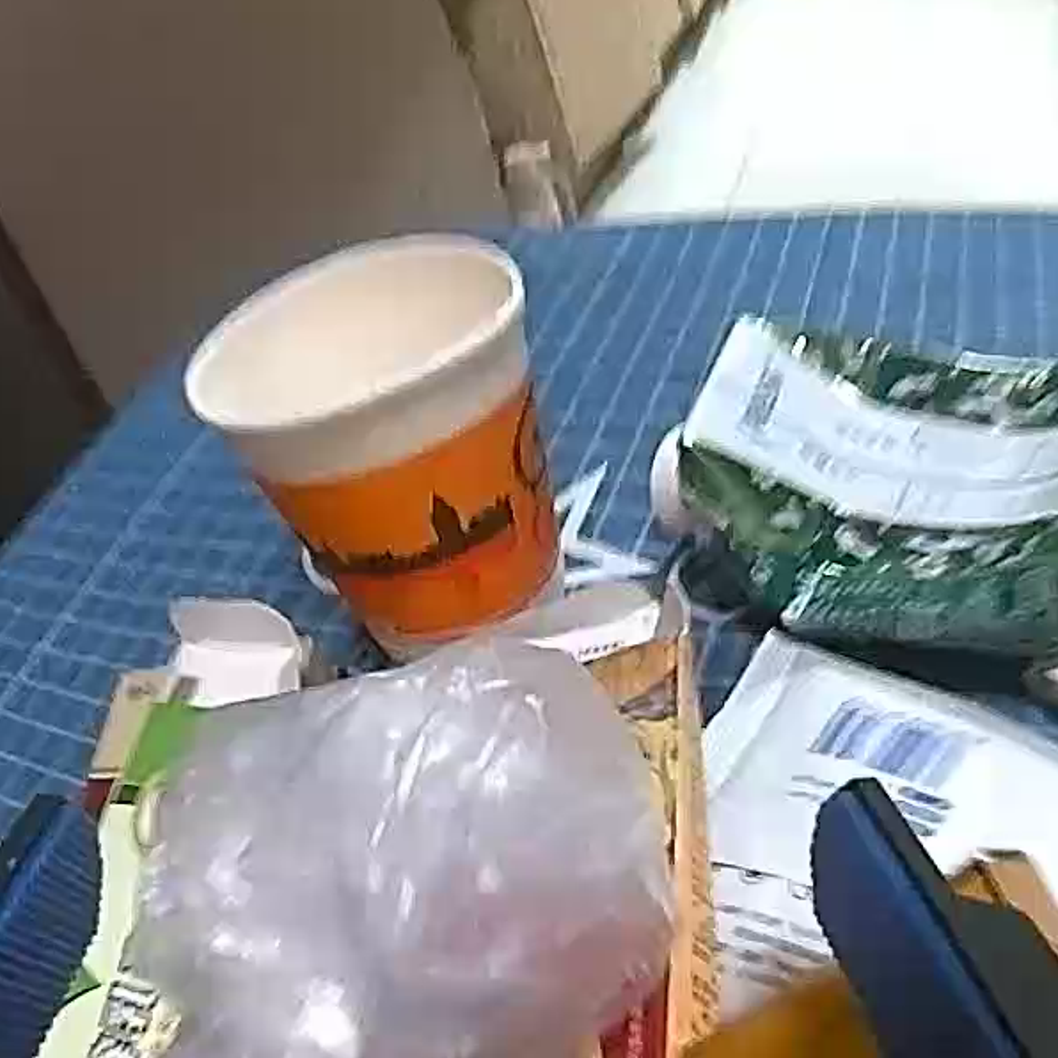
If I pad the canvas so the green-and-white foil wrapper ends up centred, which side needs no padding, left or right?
Left

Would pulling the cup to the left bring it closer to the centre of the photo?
No

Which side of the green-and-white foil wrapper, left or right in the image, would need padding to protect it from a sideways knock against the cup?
Left

